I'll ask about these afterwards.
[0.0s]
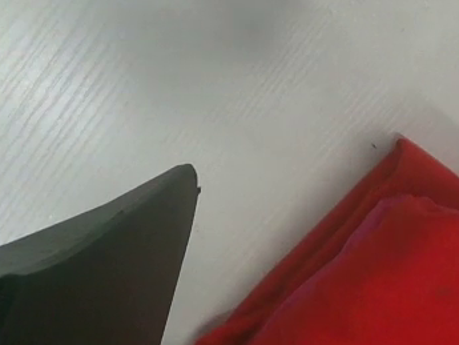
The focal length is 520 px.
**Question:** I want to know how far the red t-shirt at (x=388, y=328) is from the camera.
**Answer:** roughly 10.0 inches

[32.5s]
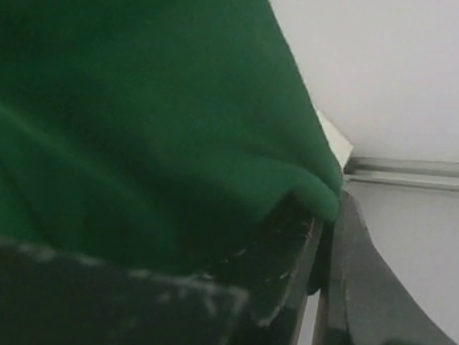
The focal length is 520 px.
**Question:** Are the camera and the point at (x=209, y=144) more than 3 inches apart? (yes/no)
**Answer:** yes

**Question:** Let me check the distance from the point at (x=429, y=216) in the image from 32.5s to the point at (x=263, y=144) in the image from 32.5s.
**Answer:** roughly 19.1 inches

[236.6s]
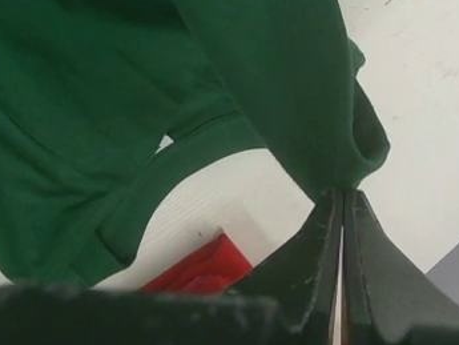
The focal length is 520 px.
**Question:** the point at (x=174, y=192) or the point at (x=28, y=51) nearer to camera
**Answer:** the point at (x=28, y=51)

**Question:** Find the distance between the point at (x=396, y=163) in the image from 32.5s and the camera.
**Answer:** roughly 24.8 inches

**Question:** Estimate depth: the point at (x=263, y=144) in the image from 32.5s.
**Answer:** roughly 5.6 inches

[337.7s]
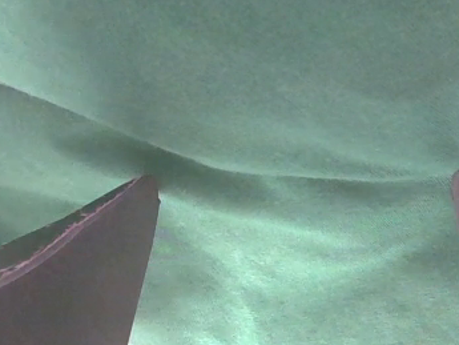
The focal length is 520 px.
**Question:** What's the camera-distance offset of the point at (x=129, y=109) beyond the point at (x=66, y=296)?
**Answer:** roughly 1.7 inches

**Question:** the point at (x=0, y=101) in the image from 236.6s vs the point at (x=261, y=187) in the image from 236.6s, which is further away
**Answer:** the point at (x=261, y=187) in the image from 236.6s

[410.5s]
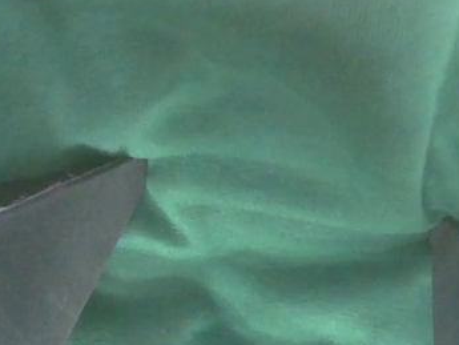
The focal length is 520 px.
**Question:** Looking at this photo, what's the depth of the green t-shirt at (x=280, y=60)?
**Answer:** roughly 4.7 inches

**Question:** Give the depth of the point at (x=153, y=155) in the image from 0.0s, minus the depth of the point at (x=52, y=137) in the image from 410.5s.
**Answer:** 5.3 inches

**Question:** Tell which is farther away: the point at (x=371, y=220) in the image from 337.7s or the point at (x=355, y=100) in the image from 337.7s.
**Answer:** the point at (x=371, y=220) in the image from 337.7s

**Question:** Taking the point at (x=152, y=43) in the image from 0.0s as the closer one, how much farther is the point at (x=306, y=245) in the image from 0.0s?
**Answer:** roughly 2.1 inches

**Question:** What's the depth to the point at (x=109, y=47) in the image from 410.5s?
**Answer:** roughly 4.9 inches

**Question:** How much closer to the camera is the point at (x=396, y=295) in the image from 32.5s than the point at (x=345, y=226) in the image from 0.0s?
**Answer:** 7.9 inches

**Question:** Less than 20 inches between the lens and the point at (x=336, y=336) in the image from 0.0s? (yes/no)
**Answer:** yes

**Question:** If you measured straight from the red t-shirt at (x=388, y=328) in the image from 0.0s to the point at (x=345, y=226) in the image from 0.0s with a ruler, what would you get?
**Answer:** roughly 2.2 inches

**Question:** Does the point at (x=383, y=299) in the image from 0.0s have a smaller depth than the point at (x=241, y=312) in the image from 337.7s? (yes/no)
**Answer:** no

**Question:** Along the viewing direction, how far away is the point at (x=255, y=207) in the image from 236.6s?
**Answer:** roughly 17.2 inches

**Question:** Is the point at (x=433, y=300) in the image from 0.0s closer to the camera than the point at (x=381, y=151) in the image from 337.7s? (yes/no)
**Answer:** no

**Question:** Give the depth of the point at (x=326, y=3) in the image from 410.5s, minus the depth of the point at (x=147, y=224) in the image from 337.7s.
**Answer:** -1.5 inches

